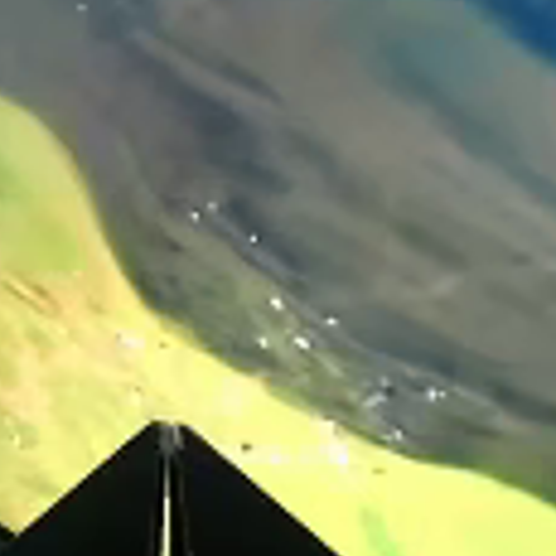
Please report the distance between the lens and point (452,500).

About 403 millimetres.

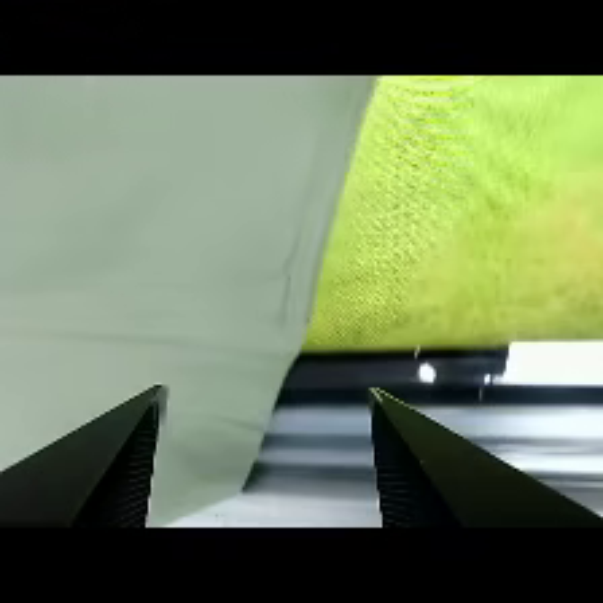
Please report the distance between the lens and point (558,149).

About 231 millimetres.

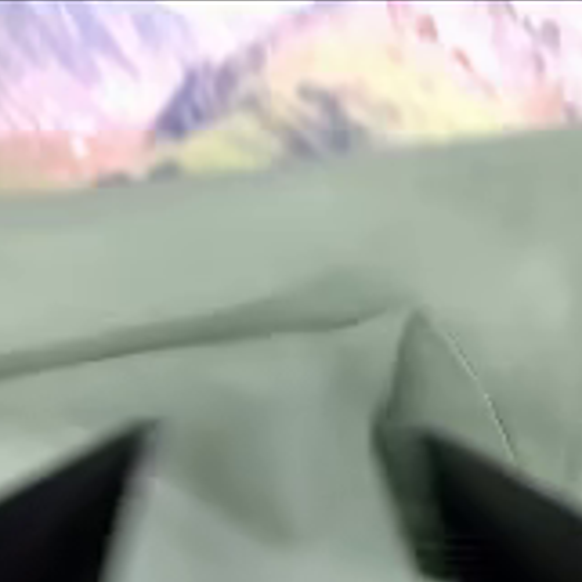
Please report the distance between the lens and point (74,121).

About 299 millimetres.

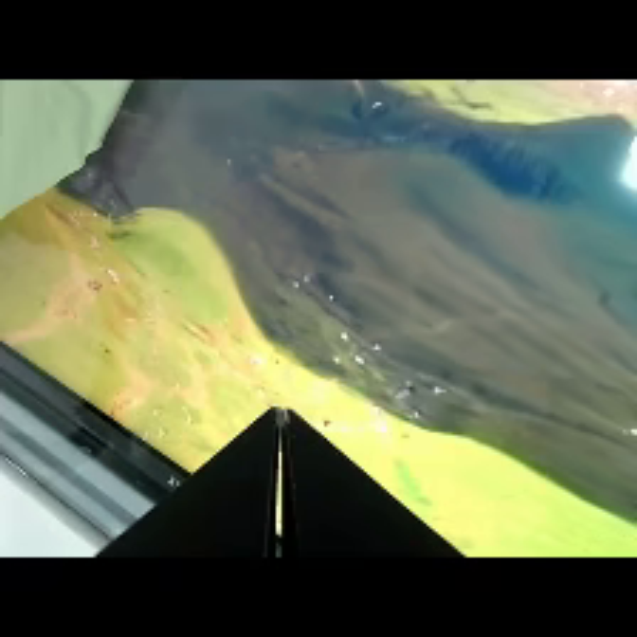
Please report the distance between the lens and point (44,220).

About 538 millimetres.

